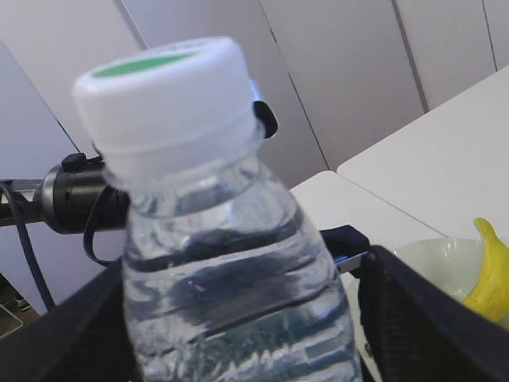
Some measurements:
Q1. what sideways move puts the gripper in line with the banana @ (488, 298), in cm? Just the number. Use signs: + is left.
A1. -25.4

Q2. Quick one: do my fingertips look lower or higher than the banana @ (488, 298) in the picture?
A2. higher

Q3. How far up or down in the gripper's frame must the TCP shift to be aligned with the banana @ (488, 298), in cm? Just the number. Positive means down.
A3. 21.7

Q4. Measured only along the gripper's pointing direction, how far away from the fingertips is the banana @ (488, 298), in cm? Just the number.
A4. 22.0

